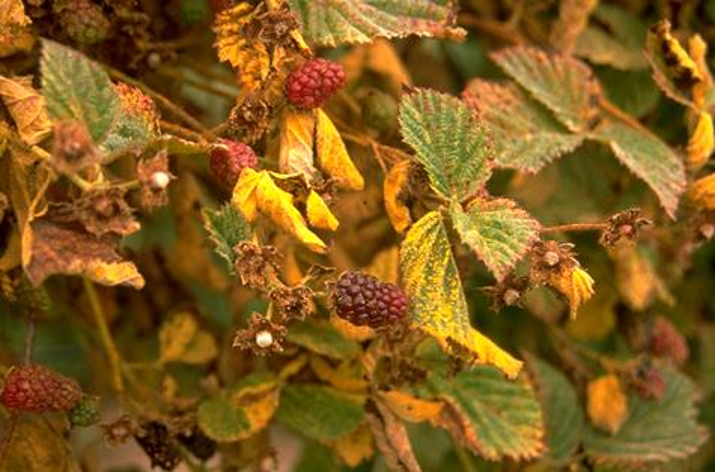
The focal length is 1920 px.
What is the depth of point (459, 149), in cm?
65.2
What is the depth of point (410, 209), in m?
0.667
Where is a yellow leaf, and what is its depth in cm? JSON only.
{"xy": [273, 206], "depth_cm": 61.1}
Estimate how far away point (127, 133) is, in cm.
61.2
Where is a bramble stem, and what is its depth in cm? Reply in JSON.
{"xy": [106, 335], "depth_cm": 74.7}
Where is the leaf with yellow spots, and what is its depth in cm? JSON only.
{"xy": [444, 295], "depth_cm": 63.0}
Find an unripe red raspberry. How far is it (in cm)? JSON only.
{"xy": [369, 301], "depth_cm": 61.5}
